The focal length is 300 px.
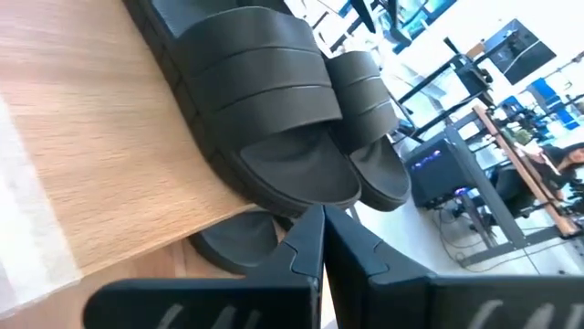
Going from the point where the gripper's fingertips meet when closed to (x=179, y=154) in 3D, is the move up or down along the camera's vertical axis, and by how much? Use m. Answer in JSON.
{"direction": "up", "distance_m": 0.025}

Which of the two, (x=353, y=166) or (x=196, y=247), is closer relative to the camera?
(x=353, y=166)

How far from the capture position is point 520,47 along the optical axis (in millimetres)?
3200

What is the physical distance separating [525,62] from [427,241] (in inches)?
89.39

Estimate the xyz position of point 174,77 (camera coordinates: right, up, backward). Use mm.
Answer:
(-72, 52, -173)

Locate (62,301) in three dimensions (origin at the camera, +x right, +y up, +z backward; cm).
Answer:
(-17.1, -9.8, -21.2)

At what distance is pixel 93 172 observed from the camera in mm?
133

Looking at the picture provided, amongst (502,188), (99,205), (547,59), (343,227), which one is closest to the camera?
(343,227)

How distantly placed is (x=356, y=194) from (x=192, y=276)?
17.7cm

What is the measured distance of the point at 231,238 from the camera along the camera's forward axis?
1.021 ft

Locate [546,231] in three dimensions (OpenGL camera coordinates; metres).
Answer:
(2.143, -0.569, -2.526)

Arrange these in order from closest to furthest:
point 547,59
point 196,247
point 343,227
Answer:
point 343,227, point 196,247, point 547,59

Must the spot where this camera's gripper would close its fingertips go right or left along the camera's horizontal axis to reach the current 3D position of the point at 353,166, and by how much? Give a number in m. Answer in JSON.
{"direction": "right", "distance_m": 0.034}

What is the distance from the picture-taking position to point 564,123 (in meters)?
2.97

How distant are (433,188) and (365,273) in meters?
3.31

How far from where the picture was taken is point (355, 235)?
7.9 cm

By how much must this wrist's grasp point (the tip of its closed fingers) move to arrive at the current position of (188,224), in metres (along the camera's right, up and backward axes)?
(-0.066, -0.011, -0.040)

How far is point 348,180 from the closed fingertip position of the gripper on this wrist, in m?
0.11

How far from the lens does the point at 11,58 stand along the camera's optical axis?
0.14 m

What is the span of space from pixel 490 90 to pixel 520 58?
0.41 metres

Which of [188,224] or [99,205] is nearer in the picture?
[99,205]

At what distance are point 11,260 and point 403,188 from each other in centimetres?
24.1

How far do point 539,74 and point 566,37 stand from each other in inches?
16.60

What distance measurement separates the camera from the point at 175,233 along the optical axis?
0.468 ft

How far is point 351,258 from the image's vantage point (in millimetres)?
69

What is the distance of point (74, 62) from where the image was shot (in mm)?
156

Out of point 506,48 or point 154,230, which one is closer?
point 154,230
